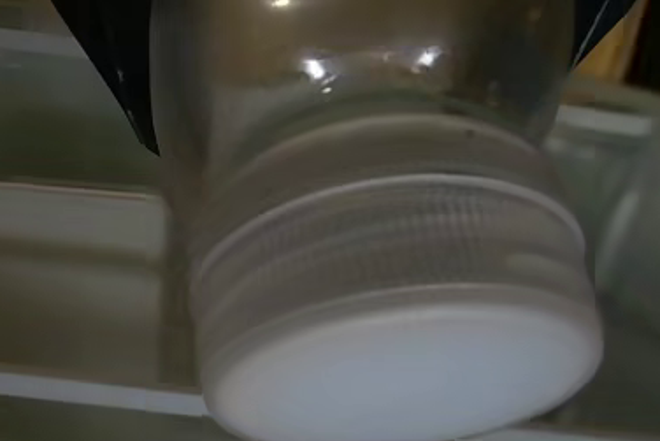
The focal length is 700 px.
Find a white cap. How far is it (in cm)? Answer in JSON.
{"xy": [392, 294], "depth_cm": 5.7}
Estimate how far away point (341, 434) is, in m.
0.073
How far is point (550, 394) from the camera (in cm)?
7.0
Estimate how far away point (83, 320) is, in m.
0.386
